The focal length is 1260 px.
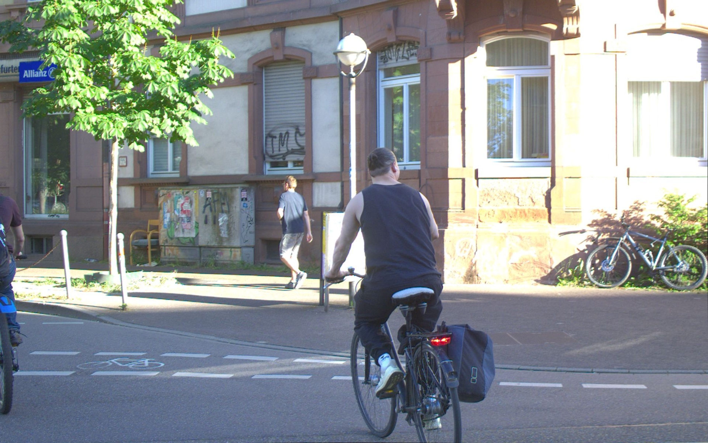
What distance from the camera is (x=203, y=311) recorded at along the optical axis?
17193 millimetres

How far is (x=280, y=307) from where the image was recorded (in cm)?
1746

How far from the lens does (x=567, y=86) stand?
1880 centimetres

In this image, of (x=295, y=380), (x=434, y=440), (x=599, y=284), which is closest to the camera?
(x=434, y=440)

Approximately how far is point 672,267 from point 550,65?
3.66 metres

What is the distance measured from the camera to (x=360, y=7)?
70.7 feet

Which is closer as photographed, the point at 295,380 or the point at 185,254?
the point at 295,380

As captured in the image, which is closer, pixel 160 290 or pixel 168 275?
pixel 160 290

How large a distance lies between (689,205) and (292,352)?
7.52 metres

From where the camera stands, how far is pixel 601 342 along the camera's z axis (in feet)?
45.6

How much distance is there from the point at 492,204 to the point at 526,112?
1.50 meters

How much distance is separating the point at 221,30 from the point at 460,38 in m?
6.48

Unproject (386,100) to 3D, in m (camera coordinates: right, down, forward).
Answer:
(0.58, -1.94, 21.13)

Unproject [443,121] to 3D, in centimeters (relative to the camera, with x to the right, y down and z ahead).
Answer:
(143, -148, 1968)

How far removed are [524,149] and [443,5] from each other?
8.43 ft

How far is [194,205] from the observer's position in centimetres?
2399

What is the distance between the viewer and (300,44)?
899 inches

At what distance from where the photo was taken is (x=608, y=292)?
60.0ft

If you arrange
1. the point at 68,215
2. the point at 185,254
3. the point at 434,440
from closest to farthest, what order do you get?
the point at 434,440, the point at 185,254, the point at 68,215

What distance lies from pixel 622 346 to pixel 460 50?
686cm

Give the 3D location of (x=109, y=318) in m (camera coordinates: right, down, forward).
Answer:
(-3.16, 1.32, 16.47)

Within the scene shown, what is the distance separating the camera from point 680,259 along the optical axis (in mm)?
18120
